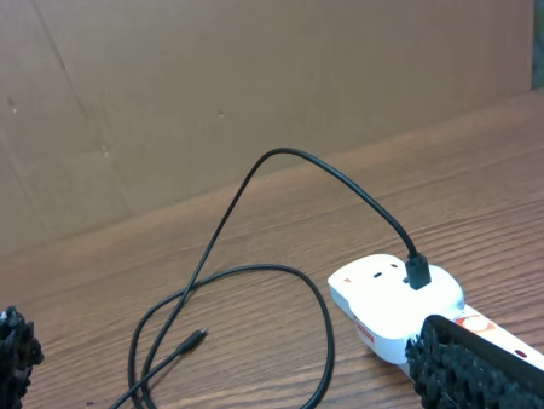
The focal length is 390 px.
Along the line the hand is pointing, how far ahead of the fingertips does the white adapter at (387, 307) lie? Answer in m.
0.134
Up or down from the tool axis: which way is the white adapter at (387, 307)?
down
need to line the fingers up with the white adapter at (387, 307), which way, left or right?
right
